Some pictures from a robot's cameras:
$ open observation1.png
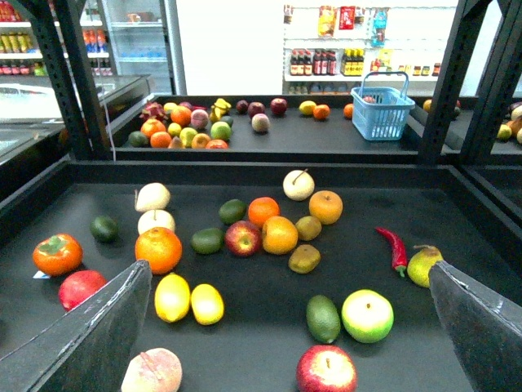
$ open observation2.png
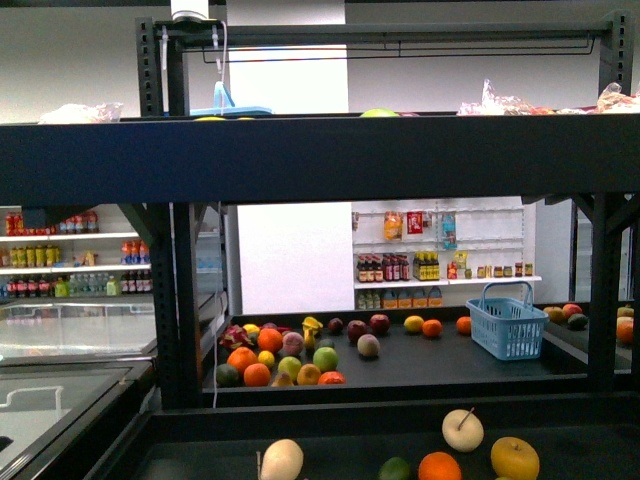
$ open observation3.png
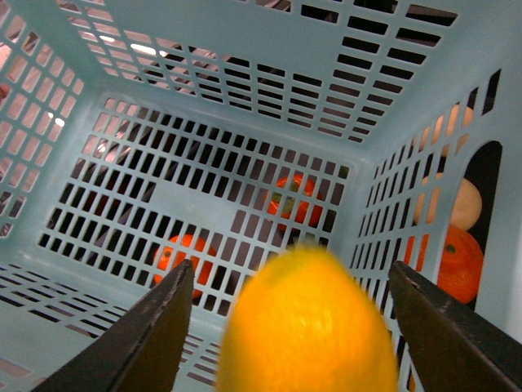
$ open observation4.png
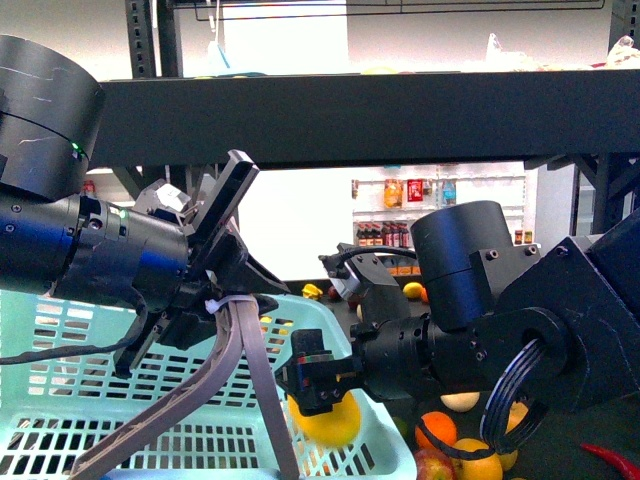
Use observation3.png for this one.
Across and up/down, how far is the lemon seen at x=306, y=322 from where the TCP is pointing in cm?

0.5 centimetres to the right, then 1.0 centimetres down.

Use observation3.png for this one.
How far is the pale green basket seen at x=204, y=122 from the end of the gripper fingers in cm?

28.8 centimetres.

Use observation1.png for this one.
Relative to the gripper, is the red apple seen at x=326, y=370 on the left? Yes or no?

No.

